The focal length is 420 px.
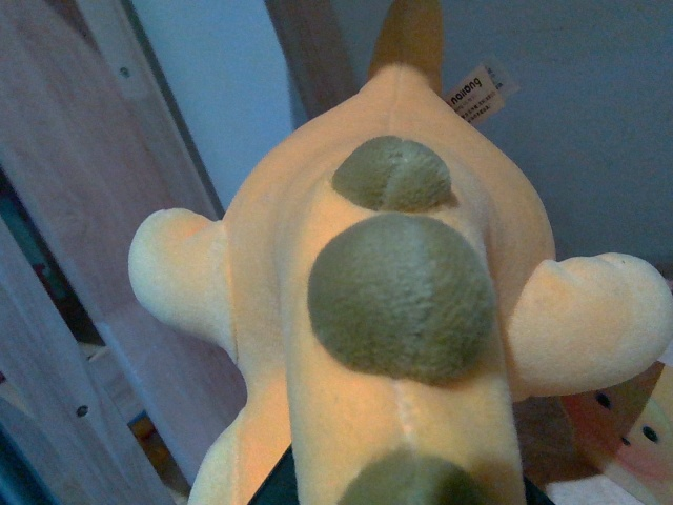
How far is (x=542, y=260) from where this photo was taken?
4.64 inches

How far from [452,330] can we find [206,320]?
0.084 metres

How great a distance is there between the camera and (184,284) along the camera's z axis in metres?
0.123

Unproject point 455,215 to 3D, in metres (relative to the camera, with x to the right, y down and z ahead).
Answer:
(0.020, -0.007, 0.071)

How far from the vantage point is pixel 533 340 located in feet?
0.355

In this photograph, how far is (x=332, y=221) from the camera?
0.069 meters

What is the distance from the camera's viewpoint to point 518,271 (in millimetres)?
111

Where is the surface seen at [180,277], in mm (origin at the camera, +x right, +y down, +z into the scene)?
(-46, 6, 124)

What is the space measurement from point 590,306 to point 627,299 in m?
0.011

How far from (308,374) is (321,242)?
2.1 centimetres

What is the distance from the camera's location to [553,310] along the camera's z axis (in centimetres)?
10.9

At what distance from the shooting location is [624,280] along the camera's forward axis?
0.114m

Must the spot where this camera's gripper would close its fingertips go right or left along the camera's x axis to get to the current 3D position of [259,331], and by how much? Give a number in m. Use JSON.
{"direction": "left", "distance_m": 0.028}

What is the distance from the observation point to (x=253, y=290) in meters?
0.111

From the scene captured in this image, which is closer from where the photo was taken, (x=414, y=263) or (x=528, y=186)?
(x=414, y=263)

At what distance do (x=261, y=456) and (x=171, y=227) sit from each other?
7.6cm

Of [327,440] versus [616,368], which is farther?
[616,368]

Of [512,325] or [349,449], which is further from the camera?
[512,325]

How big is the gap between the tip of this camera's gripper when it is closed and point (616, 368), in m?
0.068

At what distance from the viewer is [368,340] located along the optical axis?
56mm

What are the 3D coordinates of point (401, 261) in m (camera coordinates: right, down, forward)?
(0.009, 0.001, 0.055)

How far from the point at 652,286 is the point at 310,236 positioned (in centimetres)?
10.1

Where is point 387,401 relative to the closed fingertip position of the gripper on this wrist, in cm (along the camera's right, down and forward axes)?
(-0.1, -0.4, -4.5)
